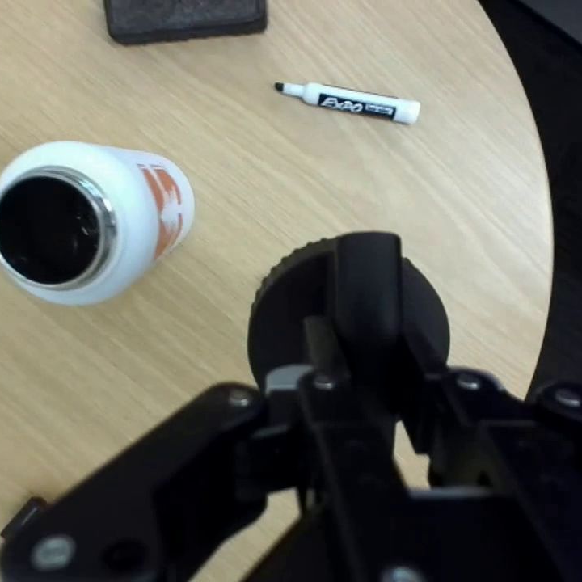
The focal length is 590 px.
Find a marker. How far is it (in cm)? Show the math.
Location: (356, 103)
Opposite edges: (277, 89), (418, 114)
Apparent span = √((418 - 277)² + (114 - 89)²) = 143 px
True span ≈ 11.7 cm
Depth = focal length · true span / apparent span = 590 · 11.7 / 143 = 48.3 cm
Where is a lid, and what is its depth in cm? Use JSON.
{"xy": [288, 314], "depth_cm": 19.4}
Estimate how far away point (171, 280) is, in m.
0.529
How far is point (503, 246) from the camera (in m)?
0.516
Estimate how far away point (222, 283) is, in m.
0.528
